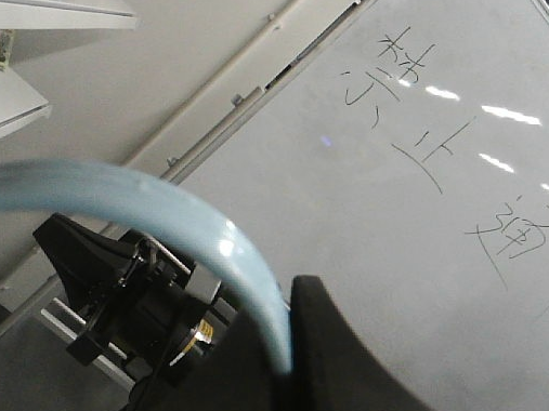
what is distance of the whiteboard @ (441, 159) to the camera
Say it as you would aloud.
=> one hundred sixteen centimetres
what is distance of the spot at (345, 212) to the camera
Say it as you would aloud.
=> one hundred twenty centimetres
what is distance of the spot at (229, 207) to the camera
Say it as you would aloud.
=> one hundred twenty centimetres
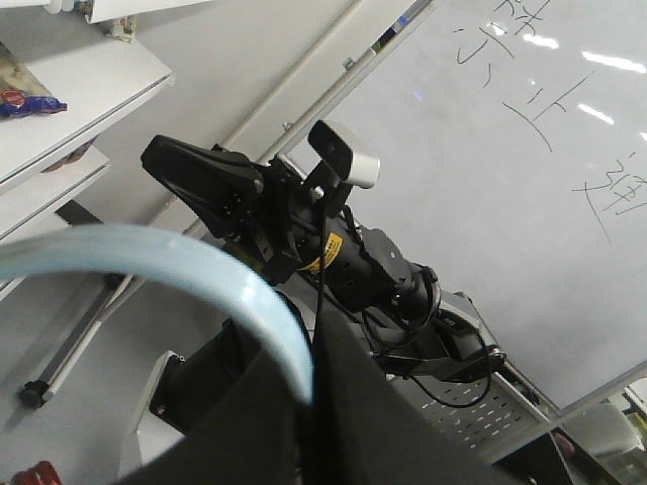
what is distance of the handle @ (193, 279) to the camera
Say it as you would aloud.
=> eight centimetres
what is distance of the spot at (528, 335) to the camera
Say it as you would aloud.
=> one hundred thirty-one centimetres
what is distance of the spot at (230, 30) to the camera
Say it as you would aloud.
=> one hundred thirty-seven centimetres
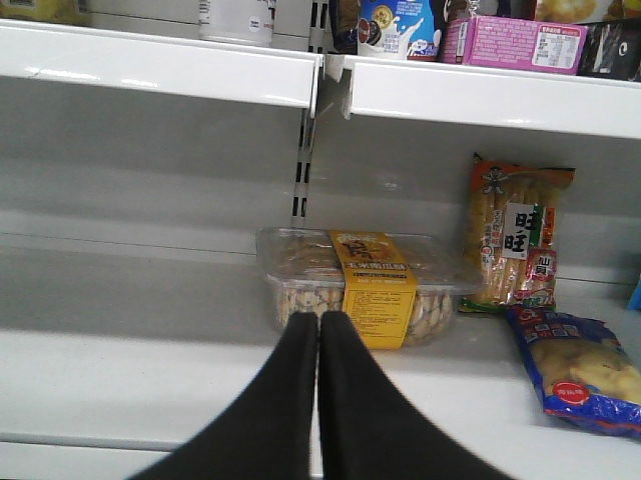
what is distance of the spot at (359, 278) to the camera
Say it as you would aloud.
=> fifty-one centimetres
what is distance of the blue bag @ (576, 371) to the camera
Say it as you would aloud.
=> forty-nine centimetres
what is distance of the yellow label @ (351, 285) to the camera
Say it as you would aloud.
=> fifty centimetres
